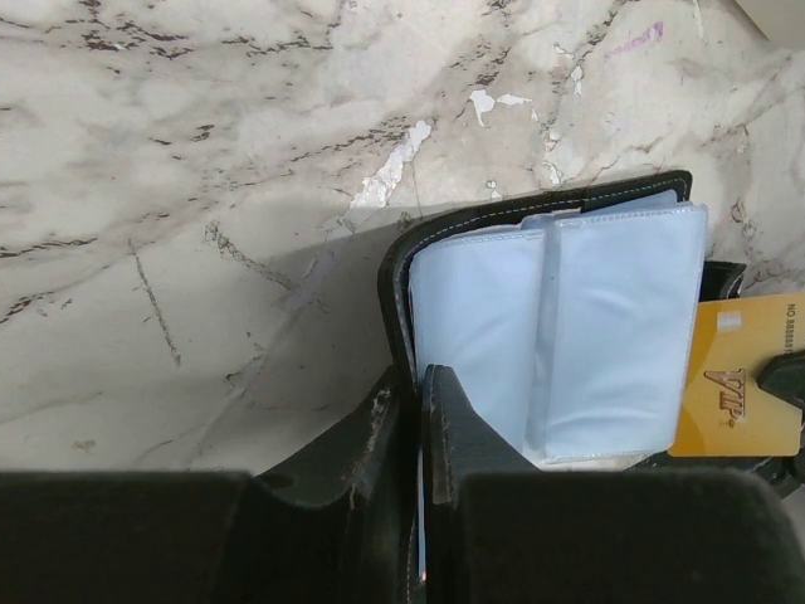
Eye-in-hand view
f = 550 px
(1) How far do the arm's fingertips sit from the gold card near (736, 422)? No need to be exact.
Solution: Close to 6 in.
